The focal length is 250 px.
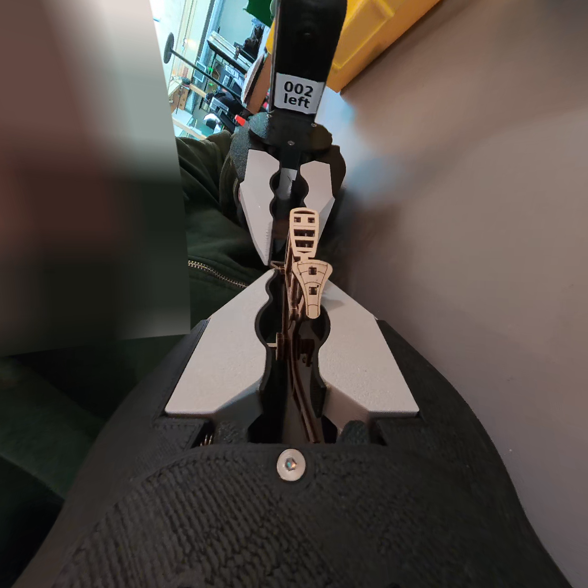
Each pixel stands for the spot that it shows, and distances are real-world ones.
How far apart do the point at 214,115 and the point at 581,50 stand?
518.1 centimetres

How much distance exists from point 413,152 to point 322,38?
0.319ft

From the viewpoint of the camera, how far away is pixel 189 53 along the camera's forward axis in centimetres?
472.9

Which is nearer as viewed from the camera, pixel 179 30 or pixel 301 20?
pixel 301 20

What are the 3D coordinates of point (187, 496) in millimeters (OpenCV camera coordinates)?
(-20, 38, 46)

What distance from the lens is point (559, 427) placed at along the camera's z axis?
7.6 cm

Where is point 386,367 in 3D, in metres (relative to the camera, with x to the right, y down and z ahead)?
(0.028, 0.023, 0.076)

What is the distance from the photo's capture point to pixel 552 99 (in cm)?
10.6

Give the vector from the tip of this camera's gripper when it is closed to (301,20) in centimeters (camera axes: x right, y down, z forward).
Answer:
(0.5, -16.1, 0.4)

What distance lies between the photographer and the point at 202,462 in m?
0.051

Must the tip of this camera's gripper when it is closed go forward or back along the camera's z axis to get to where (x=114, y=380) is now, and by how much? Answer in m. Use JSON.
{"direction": "forward", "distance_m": 0.026}

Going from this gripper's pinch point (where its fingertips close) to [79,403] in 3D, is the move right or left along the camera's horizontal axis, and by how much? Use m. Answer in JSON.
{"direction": "left", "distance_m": 0.142}

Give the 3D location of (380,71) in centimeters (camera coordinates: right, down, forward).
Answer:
(8.6, -22.3, 24.7)

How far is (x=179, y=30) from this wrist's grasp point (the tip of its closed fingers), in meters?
6.860

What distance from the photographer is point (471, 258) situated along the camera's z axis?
0.376 feet

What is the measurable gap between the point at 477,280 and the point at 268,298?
3.65 inches

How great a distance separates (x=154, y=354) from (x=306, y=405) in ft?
0.450

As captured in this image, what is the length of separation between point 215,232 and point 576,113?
28.2 centimetres

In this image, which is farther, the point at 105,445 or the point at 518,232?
the point at 518,232

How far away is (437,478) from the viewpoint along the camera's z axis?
0.158 ft

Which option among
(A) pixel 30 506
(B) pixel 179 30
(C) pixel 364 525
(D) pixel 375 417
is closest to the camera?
(C) pixel 364 525

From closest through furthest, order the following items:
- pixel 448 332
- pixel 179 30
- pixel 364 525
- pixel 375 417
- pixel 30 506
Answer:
pixel 364 525
pixel 375 417
pixel 448 332
pixel 30 506
pixel 179 30

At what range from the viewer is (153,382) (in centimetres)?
7.2

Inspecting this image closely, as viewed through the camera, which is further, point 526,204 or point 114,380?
point 114,380

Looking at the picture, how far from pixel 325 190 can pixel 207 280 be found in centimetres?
12.0

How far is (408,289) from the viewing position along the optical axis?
139 mm

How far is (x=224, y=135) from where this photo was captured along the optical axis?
0.398m
